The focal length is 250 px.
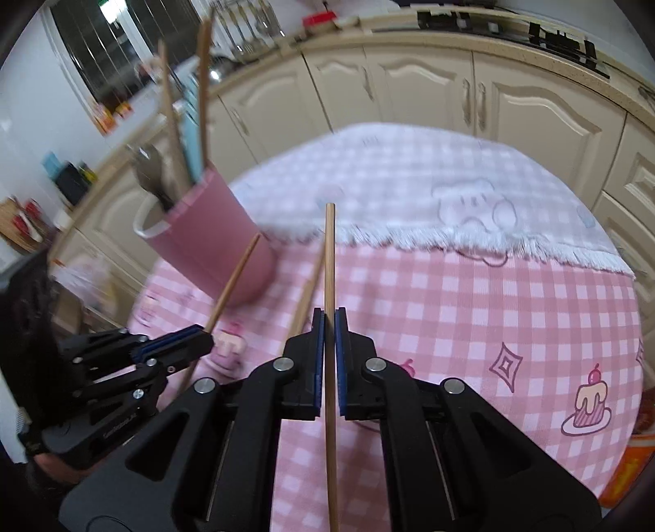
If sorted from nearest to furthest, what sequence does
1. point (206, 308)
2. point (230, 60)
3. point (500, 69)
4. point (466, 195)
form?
point (466, 195) < point (206, 308) < point (500, 69) < point (230, 60)

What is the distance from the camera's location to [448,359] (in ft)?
0.460

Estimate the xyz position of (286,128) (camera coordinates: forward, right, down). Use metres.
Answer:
(1.092, -0.206, -0.589)

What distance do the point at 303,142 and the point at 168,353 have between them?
1.235 metres

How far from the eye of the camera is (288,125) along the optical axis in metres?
1.091

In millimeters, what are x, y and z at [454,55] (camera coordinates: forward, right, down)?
(438, 316, -500)

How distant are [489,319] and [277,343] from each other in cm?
15.8

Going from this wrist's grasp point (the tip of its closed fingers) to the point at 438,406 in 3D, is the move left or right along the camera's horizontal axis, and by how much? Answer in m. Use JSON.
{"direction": "right", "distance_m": 0.032}

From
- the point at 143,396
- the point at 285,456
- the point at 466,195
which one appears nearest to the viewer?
the point at 143,396

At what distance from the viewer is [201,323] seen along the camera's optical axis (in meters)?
0.219

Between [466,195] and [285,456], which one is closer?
[285,456]

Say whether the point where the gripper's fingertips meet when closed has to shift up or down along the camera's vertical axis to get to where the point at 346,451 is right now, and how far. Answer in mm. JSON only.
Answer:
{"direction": "down", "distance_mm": 91}

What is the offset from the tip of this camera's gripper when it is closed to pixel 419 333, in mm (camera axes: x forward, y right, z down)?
(29, 60, 19)

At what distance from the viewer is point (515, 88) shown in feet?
1.217

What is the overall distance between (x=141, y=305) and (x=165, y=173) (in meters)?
0.201

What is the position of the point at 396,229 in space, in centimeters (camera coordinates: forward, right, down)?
(21.0, 5.7, -1.9)

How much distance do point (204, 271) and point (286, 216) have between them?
114 millimetres

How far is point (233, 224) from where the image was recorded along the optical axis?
7.07 inches

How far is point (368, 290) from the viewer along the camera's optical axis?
0.189m

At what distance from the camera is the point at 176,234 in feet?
0.473

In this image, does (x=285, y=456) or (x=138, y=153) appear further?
(x=138, y=153)

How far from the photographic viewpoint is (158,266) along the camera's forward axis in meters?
0.302

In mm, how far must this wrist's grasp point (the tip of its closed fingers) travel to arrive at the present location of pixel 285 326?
76

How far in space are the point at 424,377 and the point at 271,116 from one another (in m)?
1.163

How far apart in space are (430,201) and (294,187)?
15.7cm

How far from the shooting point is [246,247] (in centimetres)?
19.6
